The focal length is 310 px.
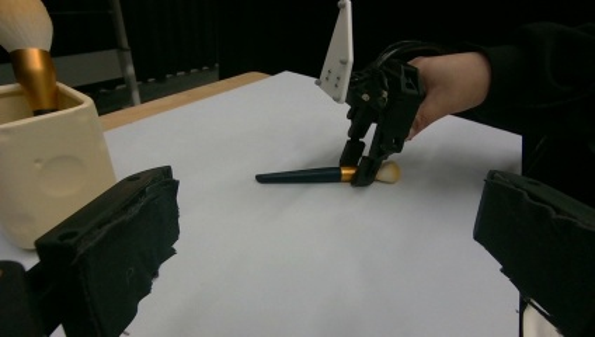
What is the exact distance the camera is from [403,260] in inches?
10.75

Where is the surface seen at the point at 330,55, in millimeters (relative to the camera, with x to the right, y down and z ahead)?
(32, -112, 299)

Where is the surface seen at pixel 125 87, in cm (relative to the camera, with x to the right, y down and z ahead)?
(-122.5, -57.8, 215.7)

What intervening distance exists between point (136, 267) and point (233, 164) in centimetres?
31.3

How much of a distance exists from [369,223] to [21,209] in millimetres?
288

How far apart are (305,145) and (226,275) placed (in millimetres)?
235

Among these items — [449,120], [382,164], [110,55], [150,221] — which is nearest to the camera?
[150,221]

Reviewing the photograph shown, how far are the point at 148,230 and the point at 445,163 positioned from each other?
1.409 ft

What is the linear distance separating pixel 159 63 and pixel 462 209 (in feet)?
8.259

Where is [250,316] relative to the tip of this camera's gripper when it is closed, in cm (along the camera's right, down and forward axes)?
(-4.3, 9.8, 10.3)

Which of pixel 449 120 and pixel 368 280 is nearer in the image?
pixel 368 280

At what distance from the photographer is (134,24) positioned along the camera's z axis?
2072 millimetres

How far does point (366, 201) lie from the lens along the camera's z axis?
13.36 inches

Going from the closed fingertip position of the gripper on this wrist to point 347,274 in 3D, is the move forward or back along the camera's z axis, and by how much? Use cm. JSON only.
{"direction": "forward", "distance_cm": 14.0}

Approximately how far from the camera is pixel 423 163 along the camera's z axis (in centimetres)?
42.0

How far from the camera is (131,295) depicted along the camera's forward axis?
0.217ft

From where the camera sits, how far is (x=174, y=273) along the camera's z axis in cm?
24.0

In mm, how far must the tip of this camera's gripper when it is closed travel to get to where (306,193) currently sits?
230

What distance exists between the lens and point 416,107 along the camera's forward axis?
295 millimetres

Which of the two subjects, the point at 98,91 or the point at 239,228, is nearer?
the point at 239,228

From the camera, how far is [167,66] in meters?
2.413

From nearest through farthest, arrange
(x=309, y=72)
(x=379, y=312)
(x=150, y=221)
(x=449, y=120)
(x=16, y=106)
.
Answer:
1. (x=150, y=221)
2. (x=379, y=312)
3. (x=16, y=106)
4. (x=449, y=120)
5. (x=309, y=72)

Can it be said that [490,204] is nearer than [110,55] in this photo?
Yes

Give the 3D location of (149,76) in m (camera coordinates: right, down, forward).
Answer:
(-1.139, -0.710, 2.331)

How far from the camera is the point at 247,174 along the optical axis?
362mm

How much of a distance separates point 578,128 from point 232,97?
0.489 m

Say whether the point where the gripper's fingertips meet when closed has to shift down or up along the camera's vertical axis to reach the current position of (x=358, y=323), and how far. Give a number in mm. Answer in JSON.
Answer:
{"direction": "down", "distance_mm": 104}
